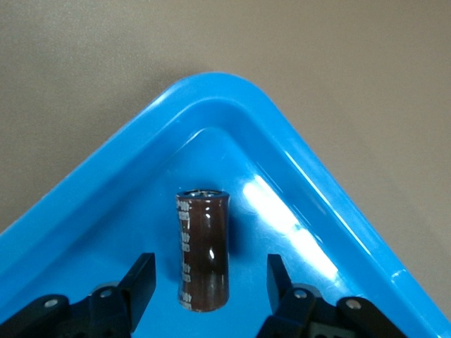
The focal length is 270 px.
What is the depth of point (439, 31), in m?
0.180
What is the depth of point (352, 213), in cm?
14.4
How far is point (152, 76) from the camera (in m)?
0.157
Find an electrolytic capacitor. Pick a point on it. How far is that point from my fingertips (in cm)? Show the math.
Where the fingertips would meet: pixel (210, 275), depth ≈ 16.4 cm
Electrolytic capacitor: pixel (204, 253), depth ≈ 13.7 cm
Forward = object depth - fingertip depth = 13.7 - 16.4 = -2.7 cm
Right of the fingertips ≈ -0.2 cm
Down from the fingertips ≈ -2.1 cm
Distance = √(forward² + right² + down²) = √((-2.7)² + (-0.2)² + (-2.1)²) = 3.4 cm
